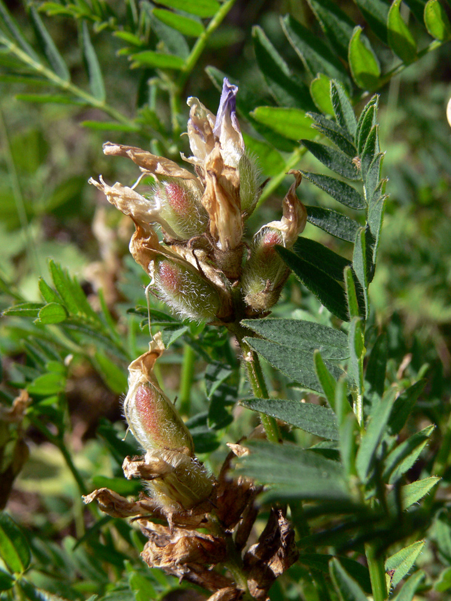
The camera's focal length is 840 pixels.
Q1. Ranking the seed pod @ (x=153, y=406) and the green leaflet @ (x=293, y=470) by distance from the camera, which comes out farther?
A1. seed pod

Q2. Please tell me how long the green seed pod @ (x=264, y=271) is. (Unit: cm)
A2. 1.2

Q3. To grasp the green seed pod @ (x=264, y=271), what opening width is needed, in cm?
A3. 0.6

